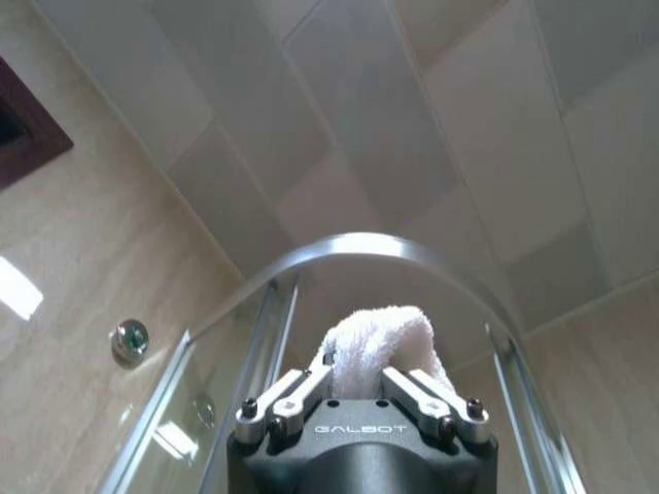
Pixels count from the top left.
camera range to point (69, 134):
1012 mm
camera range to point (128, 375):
900 mm
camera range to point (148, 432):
860 mm
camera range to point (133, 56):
1083 mm
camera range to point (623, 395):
1024 mm
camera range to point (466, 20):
927 mm
